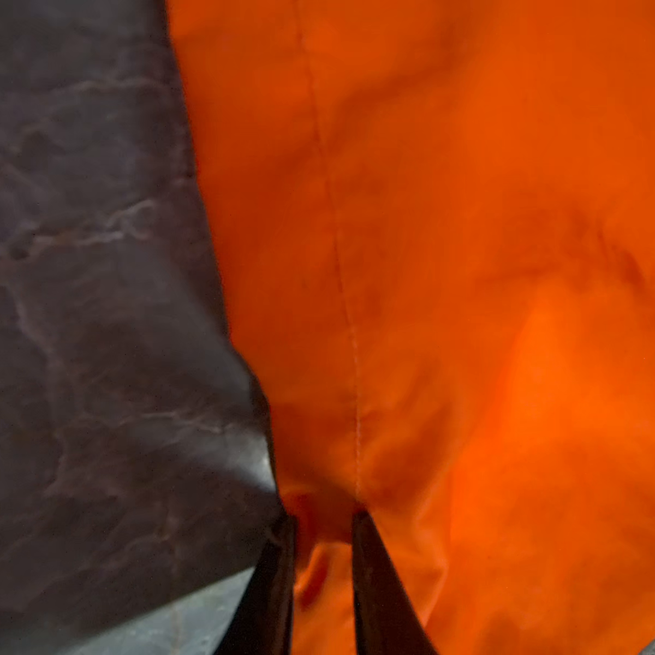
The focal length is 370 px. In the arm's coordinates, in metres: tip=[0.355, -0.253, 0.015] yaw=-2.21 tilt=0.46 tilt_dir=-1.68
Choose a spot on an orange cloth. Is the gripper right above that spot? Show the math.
Orange cloth: at (514, 194)
Where the gripper would land: (320, 538)
Error right in the picture ≈ 0.050 m
Error up in the picture ≈ 0.081 m
Picture right, in the arm's axes = (cos(yaw), sin(yaw)) = (cos(-2.21), sin(-2.21)) = (-0.597, -0.803)
Picture up, in the arm's axes = (-sin(yaw), cos(yaw)) = (0.803, -0.597)
Move = error right × picture right + error up × picture up = 0.050 × (-0.597, -0.803) + 0.081 × (0.803, -0.597) = (0.035, -0.089) m
New position = tip + move = (0.355, -0.253) + (0.035, -0.089) = (0.390, -0.342) m
Distance to move = √(0.035² + (-0.089)²) = 0.096 m
Lined up (within 0.02 m)? 0.096 ≥ 0.02, so no
